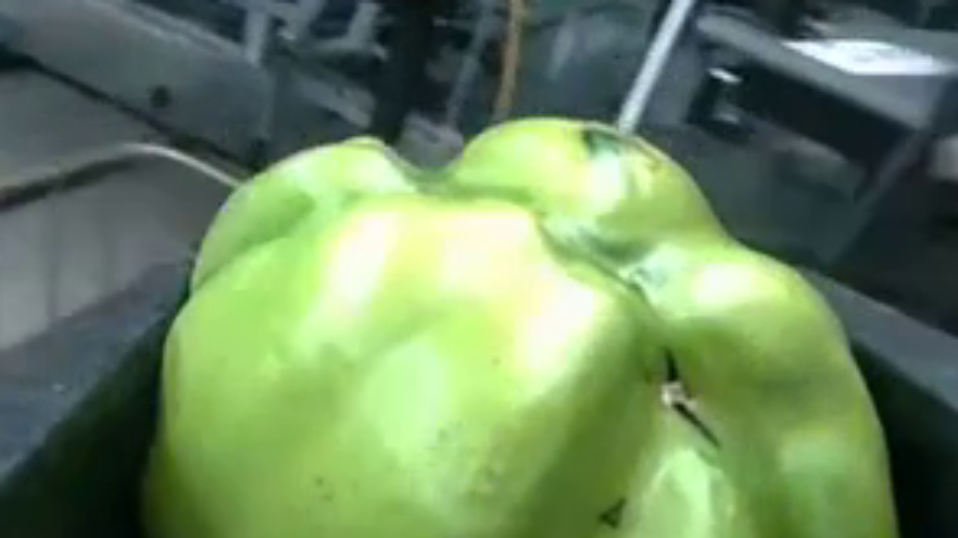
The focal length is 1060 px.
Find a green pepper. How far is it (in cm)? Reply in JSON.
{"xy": [519, 477], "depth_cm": 6.9}
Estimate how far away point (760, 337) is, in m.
0.078
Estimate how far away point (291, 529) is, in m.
0.075
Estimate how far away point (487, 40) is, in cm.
284.5
